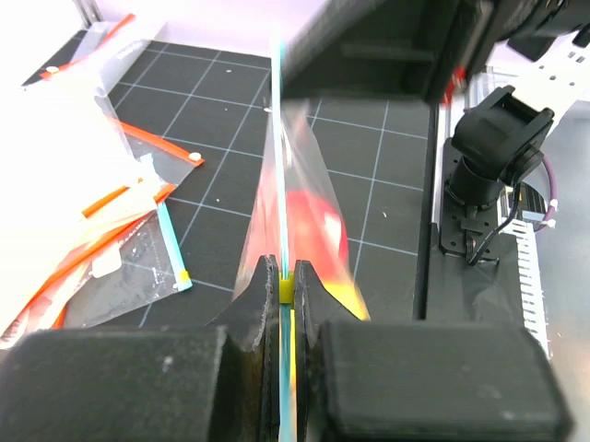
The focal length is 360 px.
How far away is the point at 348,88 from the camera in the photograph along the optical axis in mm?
177

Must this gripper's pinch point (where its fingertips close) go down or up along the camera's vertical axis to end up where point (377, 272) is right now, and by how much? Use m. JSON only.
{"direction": "down", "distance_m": 0.040}

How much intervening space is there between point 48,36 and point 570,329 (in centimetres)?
95.3

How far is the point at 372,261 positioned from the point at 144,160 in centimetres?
34.9

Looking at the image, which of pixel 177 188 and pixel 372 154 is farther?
pixel 372 154

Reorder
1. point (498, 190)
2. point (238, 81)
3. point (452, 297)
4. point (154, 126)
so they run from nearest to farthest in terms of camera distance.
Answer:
point (452, 297) → point (498, 190) → point (154, 126) → point (238, 81)

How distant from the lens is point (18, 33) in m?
0.63

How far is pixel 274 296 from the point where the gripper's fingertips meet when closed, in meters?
0.05

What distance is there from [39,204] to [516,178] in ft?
1.89

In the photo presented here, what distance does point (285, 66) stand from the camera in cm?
16.5

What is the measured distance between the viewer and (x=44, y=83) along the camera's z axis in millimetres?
582

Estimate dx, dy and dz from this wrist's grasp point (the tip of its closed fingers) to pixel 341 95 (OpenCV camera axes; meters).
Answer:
(0.026, -0.081, 0.029)

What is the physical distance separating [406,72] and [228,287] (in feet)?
1.02

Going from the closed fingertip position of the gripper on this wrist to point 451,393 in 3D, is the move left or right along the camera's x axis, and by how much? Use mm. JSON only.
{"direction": "right", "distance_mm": 17}

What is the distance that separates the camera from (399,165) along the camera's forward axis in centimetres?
52.4

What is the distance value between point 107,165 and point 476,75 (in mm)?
483

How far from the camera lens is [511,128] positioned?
363 mm

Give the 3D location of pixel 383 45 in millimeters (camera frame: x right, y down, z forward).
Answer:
(41, -83, 168)

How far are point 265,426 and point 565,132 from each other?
671mm

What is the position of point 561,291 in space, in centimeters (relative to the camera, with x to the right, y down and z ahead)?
(30.7, 7.9, 41.3)

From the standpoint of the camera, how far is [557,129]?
1.838ft

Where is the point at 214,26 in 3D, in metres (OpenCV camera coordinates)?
(-0.162, -0.391, 0.713)

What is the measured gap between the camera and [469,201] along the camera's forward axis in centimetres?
45.7

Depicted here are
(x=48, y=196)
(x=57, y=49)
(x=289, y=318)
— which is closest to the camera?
(x=289, y=318)

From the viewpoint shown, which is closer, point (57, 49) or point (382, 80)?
point (382, 80)

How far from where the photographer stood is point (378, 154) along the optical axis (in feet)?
1.75

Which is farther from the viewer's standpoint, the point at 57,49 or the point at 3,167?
the point at 57,49
